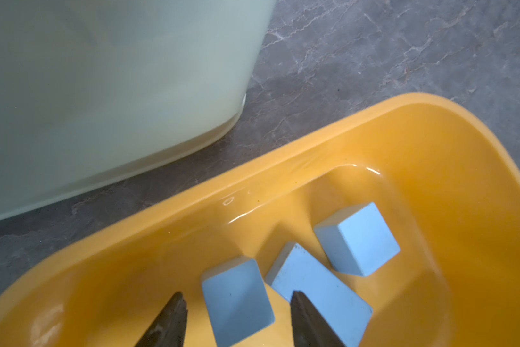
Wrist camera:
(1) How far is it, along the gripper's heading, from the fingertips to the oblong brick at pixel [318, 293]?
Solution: approximately 2.0cm
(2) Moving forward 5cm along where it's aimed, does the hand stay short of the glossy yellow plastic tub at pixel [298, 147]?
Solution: no
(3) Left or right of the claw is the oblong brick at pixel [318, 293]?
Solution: right
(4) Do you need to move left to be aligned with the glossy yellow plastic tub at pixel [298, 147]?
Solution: no
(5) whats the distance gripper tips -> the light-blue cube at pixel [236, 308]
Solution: approximately 1.2cm
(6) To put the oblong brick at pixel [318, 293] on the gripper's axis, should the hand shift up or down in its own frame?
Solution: down
